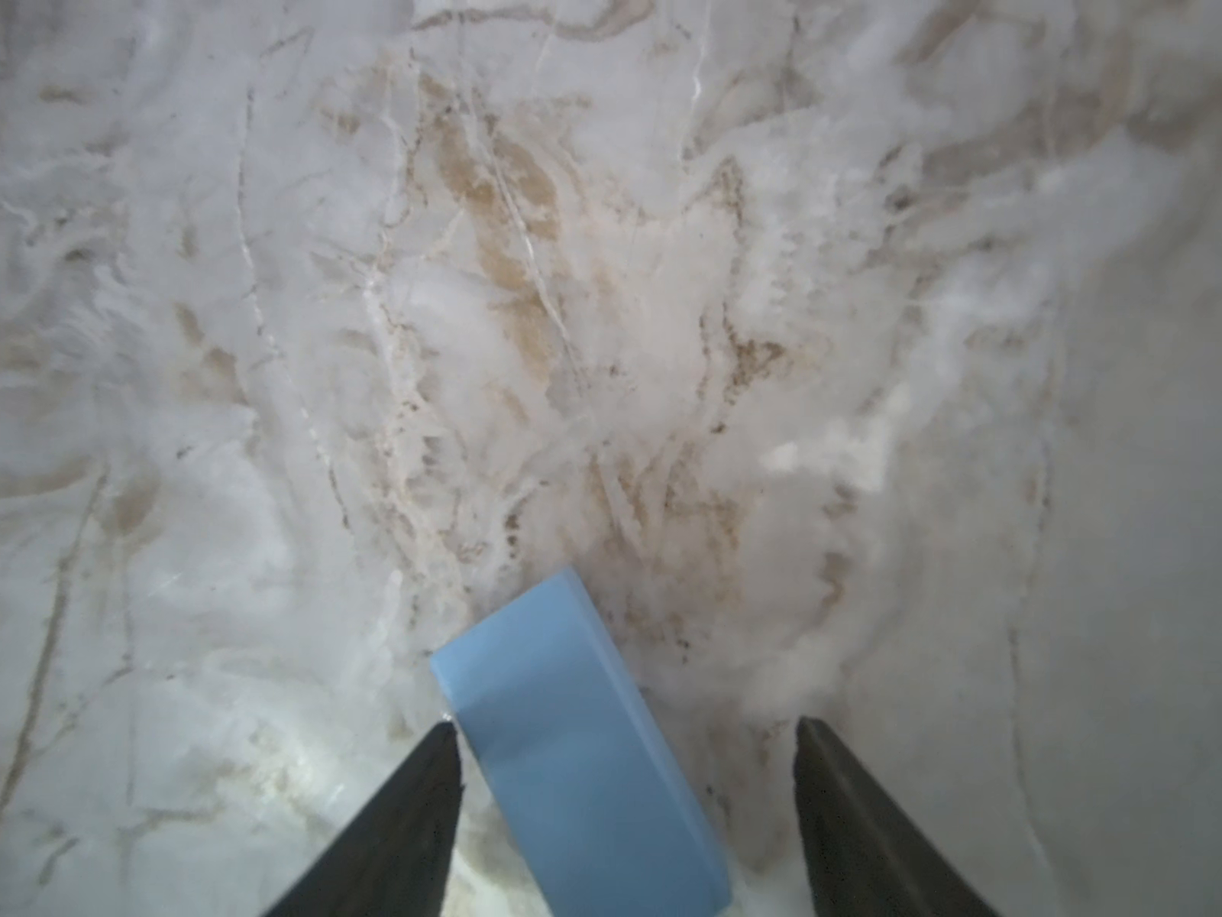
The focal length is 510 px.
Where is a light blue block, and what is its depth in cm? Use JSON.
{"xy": [618, 845], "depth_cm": 8.7}
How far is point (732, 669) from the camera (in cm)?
10.2
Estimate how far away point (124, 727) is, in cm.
10.8
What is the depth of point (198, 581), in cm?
11.1
